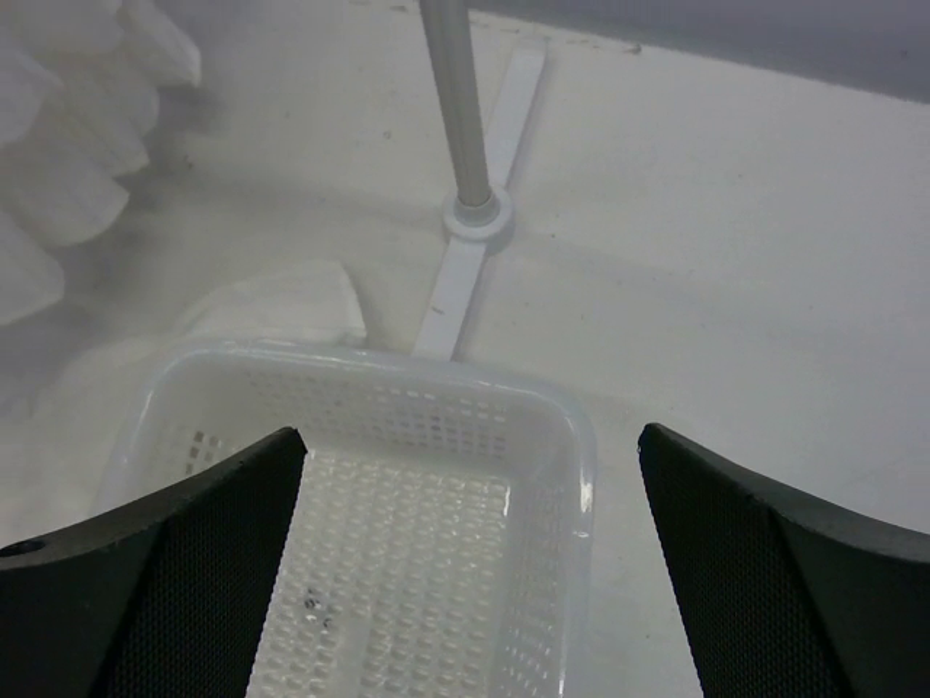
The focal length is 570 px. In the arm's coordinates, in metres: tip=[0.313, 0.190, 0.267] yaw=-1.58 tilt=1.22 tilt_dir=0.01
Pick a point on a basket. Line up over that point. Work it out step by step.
Basket: at (433, 573)
Where the gripper would land: (502, 509)
Gap right in the image: about -0.047 m
Gap up in the image: about -0.041 m
Image right, in the arm's axes = (cos(yaw), sin(yaw)) = (cos(-1.58), sin(-1.58)) = (-0.009, -1.000)
Image up, in the arm's axes = (-sin(yaw), cos(yaw)) = (1.000, -0.009)
Move = gap right * image right + gap up * image up = -0.047 * (-0.009, -1.000) + (-0.041) * (1.000, -0.009) = (-0.041, 0.047) m
New position = tip + move = (0.313, 0.190) + (-0.041, 0.047) = (0.272, 0.237) m
Distance to move = sqrt((-0.041)^2 + 0.047^2) = 0.062 m
Lined up before moving (within 0.02 m)? 0.062 >= 0.02, so no
